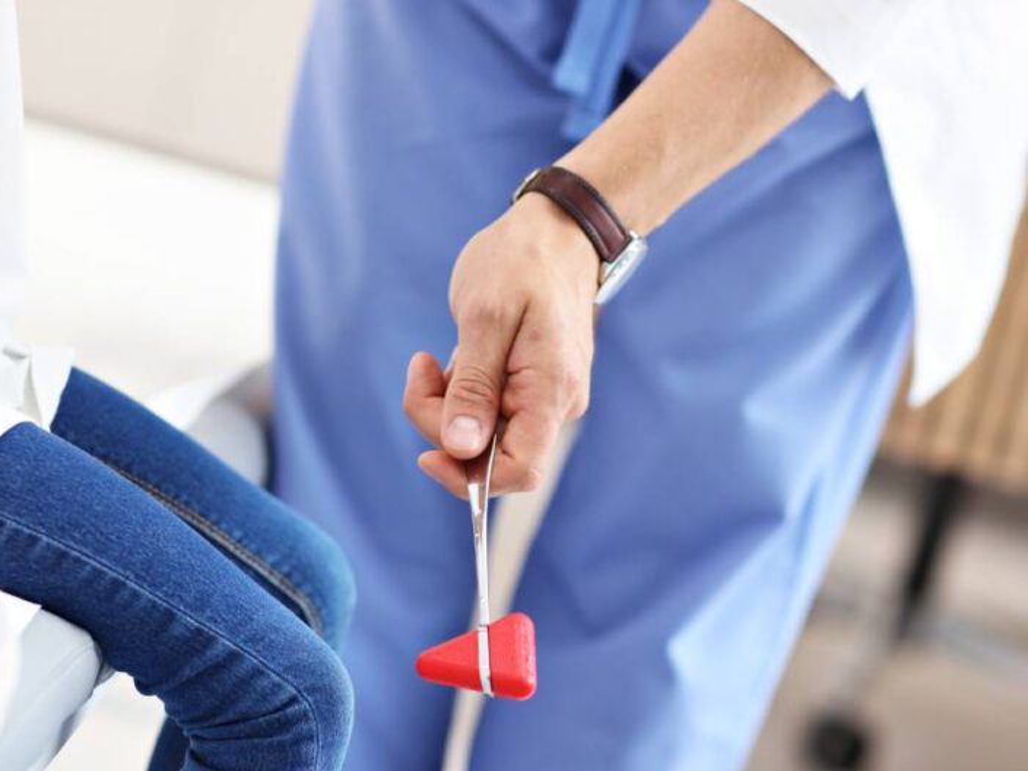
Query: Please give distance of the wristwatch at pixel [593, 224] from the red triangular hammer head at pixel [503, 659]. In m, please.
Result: 0.23 m
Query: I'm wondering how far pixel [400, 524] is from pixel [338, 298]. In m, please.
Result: 0.15 m
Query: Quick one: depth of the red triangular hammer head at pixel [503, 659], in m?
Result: 1.14 m
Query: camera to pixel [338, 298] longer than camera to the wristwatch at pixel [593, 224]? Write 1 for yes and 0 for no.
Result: 1
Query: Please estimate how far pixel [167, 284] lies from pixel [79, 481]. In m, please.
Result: 0.64 m
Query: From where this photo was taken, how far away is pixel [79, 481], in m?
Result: 1.20 m
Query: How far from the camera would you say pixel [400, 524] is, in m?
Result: 1.58 m
